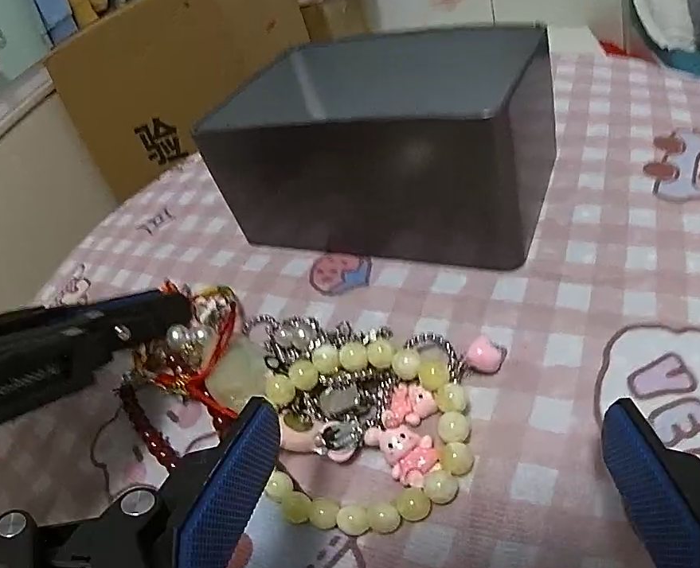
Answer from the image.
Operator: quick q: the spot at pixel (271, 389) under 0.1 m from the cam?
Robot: No
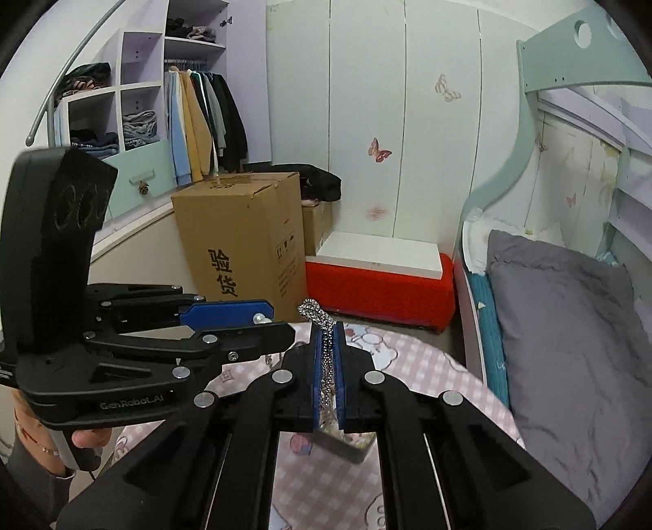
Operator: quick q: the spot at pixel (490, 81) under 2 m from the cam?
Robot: Yes
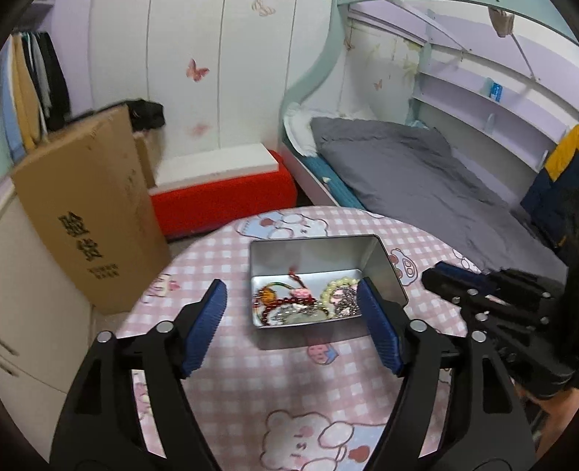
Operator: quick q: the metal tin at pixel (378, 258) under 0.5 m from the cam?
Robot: Yes
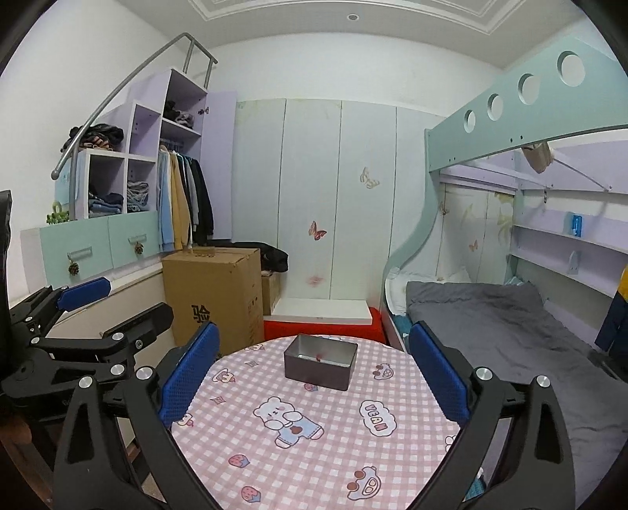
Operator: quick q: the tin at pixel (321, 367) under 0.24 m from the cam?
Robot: No
